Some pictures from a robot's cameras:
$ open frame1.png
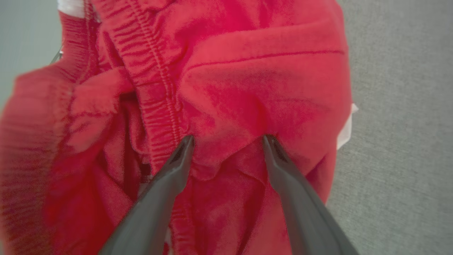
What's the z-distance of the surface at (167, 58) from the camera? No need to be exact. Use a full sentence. The estimated depth of the surface at (167, 58) from the camera is 114mm.
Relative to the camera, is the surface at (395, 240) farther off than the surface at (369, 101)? Nope
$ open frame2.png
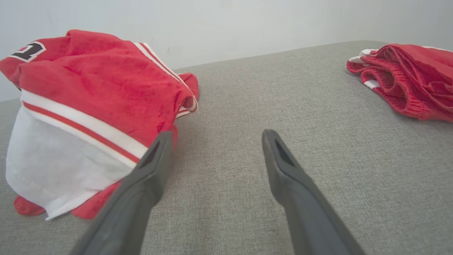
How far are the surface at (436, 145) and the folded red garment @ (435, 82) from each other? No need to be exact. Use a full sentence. distance from the surface at (436, 145) to the folded red garment @ (435, 82) is roughly 60mm
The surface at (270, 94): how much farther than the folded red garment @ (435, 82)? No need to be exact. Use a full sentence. Depth-wise, the surface at (270, 94) exceeds the folded red garment @ (435, 82) by 89mm.
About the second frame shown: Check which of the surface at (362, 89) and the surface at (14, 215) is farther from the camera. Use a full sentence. Looking at the surface at (362, 89) and the surface at (14, 215), the one further back is the surface at (362, 89).
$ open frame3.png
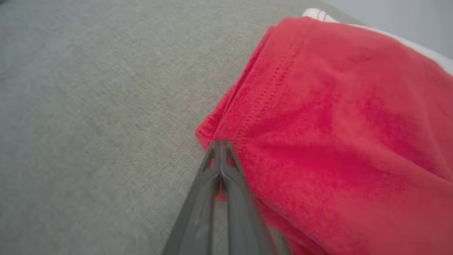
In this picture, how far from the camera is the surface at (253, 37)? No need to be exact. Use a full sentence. Looking through the camera, the surface at (253, 37) is about 161mm away.
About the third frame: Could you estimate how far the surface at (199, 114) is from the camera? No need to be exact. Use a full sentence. In camera coordinates, the surface at (199, 114) has a depth of 125mm.
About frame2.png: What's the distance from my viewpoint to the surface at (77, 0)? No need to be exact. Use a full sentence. The camera is separated from the surface at (77, 0) by 534mm.
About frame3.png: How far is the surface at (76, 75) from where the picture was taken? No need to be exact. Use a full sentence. From the lens, the surface at (76, 75) is about 136mm away.
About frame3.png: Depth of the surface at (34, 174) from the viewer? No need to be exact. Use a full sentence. The distance from the camera to the surface at (34, 174) is 111mm.
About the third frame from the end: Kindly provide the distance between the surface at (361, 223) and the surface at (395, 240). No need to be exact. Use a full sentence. A straight line from the surface at (361, 223) to the surface at (395, 240) would be 24mm long.
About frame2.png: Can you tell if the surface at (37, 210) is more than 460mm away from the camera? Nope
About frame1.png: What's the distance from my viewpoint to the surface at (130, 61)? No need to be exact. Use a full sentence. Seen from the camera, the surface at (130, 61) lies at a depth of 110mm.
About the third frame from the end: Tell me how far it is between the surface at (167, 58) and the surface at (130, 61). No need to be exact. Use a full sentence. The segment joining the surface at (167, 58) and the surface at (130, 61) has a length of 24mm.
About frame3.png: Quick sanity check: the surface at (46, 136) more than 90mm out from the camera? Yep
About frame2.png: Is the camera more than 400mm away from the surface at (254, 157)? Nope
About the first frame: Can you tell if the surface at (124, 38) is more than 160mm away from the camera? Nope
